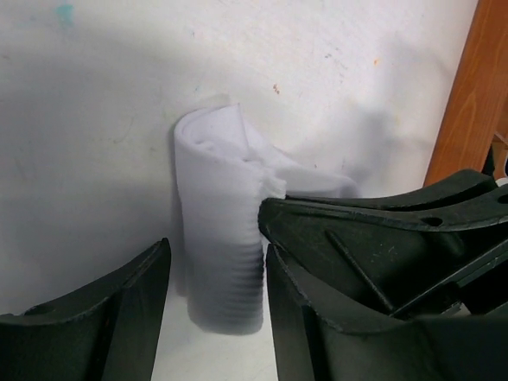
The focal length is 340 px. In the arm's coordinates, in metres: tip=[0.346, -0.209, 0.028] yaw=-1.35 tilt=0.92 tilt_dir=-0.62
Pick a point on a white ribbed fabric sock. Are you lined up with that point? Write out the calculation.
White ribbed fabric sock: pixel (230, 168)
Going straight down, the gripper lands at: (216, 249)
Error right in the image ≈ 0.002 m
Error up in the image ≈ 0.036 m
Image right, in the arm's axes = (cos(yaw), sin(yaw)) = (cos(-1.35), sin(-1.35)) = (0.219, -0.976)
Image up, in the arm's axes = (-sin(yaw), cos(yaw)) = (0.976, 0.219)
Move = error right × image right + error up × image up = 0.002 × (0.219, -0.976) + 0.036 × (0.976, 0.219) = (0.036, 0.006) m
Target = tip + move = (0.346, -0.209) + (0.036, 0.006) = (0.382, -0.203) m
Length of the move = √(0.036² + 0.006²) = 0.036 m
Lined up (within 0.02 m)? 0.036 ≥ 0.02, so no
